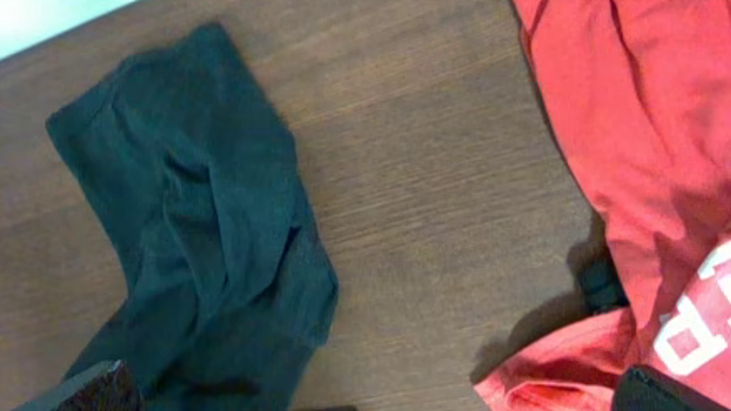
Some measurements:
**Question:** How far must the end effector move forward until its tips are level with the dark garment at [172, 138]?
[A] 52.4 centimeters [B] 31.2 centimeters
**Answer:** [B] 31.2 centimeters

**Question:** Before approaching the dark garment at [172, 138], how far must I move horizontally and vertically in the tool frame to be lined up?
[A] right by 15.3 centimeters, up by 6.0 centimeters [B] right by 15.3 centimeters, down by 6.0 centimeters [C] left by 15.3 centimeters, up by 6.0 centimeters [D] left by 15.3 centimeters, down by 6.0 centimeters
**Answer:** [D] left by 15.3 centimeters, down by 6.0 centimeters

